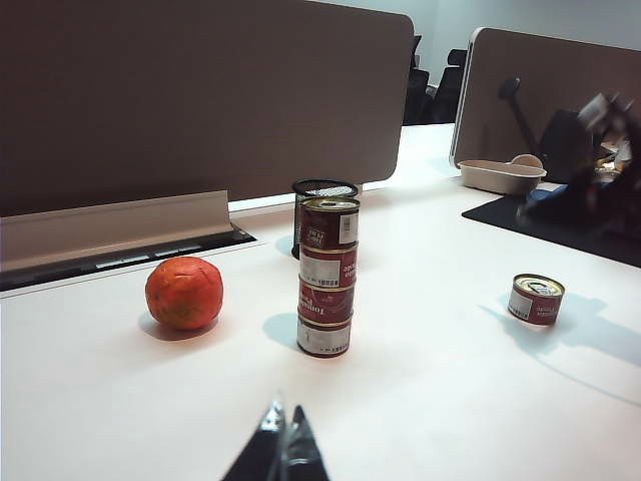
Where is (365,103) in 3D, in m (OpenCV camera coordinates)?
(0.070, -0.267, 0.880)

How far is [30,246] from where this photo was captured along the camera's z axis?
1.916 ft

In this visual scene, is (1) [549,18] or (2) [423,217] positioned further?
(1) [549,18]

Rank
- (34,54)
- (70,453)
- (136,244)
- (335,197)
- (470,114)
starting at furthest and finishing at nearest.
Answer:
(470,114) → (136,244) → (34,54) → (335,197) → (70,453)

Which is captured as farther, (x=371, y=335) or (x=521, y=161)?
(x=521, y=161)

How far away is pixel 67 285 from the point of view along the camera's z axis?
0.526 m

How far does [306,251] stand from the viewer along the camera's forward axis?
39.7 cm

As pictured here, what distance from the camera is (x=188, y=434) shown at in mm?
331

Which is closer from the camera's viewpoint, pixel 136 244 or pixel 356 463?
pixel 356 463

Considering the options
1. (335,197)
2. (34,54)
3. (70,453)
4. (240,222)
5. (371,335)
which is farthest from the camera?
(240,222)

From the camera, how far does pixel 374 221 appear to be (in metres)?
0.795

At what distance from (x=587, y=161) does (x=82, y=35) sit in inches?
42.41

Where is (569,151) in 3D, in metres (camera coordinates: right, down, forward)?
(0.585, -0.219, 1.112)

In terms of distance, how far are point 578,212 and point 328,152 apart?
20.74 inches

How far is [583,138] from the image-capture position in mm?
1093

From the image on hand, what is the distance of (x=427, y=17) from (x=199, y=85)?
3.834 meters

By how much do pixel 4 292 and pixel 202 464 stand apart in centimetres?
34.6

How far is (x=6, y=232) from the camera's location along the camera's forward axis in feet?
1.852

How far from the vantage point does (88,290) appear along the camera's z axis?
0.516 meters

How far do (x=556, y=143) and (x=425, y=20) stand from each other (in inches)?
129.75

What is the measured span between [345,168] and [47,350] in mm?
623

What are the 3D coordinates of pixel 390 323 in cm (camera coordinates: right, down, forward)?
(6.6, 8.8, 49.0)

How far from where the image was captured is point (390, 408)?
36.8 centimetres
